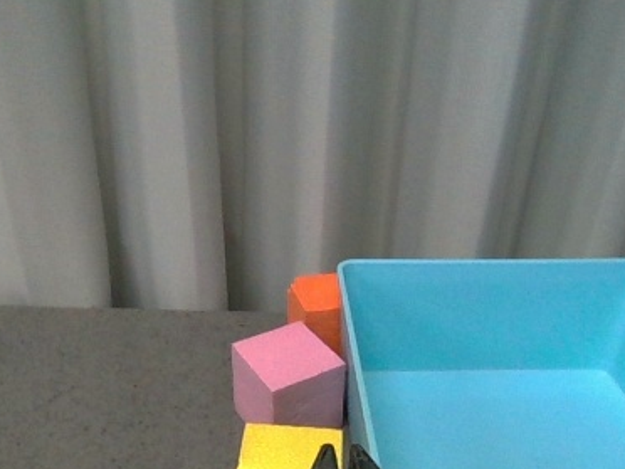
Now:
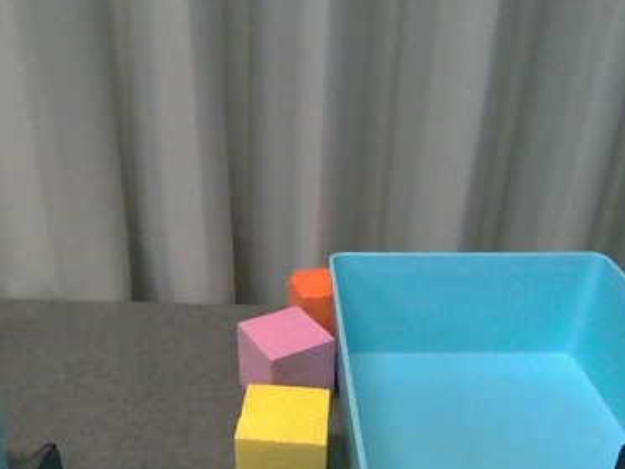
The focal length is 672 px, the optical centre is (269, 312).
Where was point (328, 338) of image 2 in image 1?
[337, 362]
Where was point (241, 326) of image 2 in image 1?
[235, 347]
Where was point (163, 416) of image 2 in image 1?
[147, 451]
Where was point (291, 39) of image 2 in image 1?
[292, 10]
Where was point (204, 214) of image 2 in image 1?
[192, 211]
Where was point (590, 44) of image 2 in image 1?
out of view
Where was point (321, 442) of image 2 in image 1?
out of view
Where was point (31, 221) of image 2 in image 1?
out of view
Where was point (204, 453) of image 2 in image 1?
out of view
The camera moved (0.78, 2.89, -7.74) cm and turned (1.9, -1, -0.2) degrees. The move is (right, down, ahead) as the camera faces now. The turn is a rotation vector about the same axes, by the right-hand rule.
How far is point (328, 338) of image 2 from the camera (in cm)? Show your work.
Same point in image 1: (337, 362)
Lens distortion: small
With the camera's turn undone = (337, 362) rotated by (-1.9, 1, 0.2) degrees = (349, 385)
Disparity in y = 385 - 338 = 47 px
Pixels from centre = 385 - 312 = 73 px
Depth = (focal length * move down - pixels from centre * move ahead) / disparity = (672 * 2.89 - 73 * (-7.74)) / 47 = (1942.08 - (-565.02)) / 47 = 2507.1 / 47 = 53.3 cm
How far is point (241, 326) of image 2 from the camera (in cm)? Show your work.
Same point in image 1: (235, 347)
Lens distortion: small
With the camera's turn undone = (235, 347) rotated by (-1.9, 1, 0.2) degrees = (247, 369)
Disparity in y = 369 - 326 = 43 px
Pixels from centre = 369 - 312 = 57 px
Depth = (focal length * move down - pixels from centre * move ahead) / disparity = (672 * 2.89 - 57 * (-7.74)) / 43 = (1942.08 - (-441.18)) / 43 = 2383.26 / 43 = 55.4 cm
